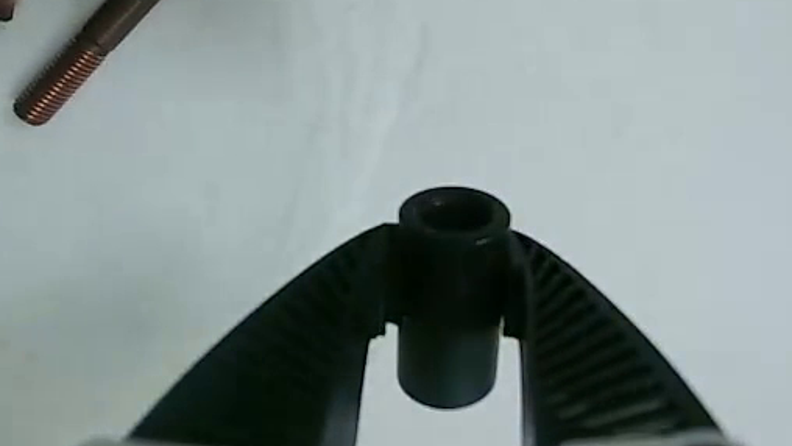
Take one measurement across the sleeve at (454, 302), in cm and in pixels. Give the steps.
Real span ~ 4.2 cm
Edges: (454, 187), (454, 407)
Span in the image = 407 - 187 = 220 px
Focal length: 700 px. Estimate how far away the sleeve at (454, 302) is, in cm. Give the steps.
Distance = focal length * real span / span in the image = 700 * 4.2 / 220 = 13.4 cm
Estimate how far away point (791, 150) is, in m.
0.24
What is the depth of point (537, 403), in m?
0.09
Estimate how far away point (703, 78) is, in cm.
23.1
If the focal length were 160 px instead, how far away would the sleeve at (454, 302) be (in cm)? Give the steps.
Distance = focal length * real span / span in the image = 160 * 4.2 / 220 = 3.1 cm
